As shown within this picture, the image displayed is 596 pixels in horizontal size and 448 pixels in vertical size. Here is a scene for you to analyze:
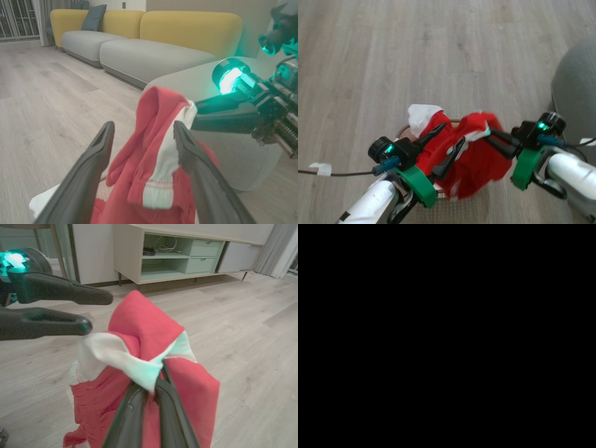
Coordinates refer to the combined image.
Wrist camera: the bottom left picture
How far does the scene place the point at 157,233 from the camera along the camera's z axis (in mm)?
1128

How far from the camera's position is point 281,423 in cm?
65.1

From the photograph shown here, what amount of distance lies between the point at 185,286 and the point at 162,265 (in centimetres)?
39.1

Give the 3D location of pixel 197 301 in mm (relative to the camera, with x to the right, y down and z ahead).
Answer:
(491, -340, 1562)

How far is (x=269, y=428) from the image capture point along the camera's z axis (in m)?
0.626

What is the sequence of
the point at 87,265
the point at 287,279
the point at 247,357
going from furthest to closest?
the point at 287,279 > the point at 87,265 > the point at 247,357

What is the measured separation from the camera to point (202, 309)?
4.668 feet

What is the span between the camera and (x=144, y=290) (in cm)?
157.4

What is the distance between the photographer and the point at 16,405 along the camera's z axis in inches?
22.74

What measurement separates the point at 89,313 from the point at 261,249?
2488 mm

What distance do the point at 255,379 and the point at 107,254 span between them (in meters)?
1.482

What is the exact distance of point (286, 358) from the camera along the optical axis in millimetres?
1031

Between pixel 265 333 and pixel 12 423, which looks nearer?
pixel 12 423

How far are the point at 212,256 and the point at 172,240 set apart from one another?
1.584 ft

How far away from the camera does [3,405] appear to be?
570 millimetres

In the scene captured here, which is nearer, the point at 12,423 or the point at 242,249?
the point at 12,423

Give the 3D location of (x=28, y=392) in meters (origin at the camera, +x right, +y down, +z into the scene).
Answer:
(-0.492, 0.230, 0.625)
